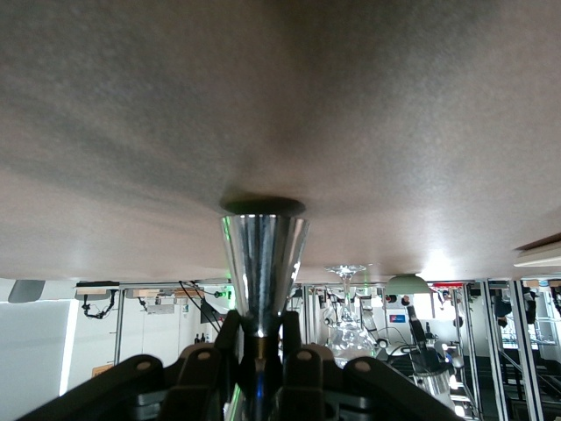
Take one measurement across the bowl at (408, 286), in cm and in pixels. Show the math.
Physical size ≈ 11.8 cm
Edges: (386, 284), (427, 284)
Size in the image = 427 - 386 = 41 px
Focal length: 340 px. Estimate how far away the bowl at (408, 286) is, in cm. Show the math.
Distance from the camera = focal length * physical size / size in the image = 340 * 11.8 / 41 = 97.9 cm
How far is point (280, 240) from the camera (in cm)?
13.1
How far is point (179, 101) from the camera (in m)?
0.063
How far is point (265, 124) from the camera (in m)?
0.073
